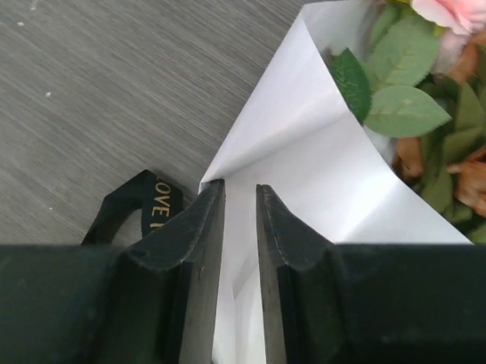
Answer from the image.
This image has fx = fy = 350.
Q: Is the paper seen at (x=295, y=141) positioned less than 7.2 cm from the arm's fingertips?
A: yes
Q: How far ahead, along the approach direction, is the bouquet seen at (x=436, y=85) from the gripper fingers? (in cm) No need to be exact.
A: 7
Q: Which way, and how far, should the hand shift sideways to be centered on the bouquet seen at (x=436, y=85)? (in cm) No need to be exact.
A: 11 right
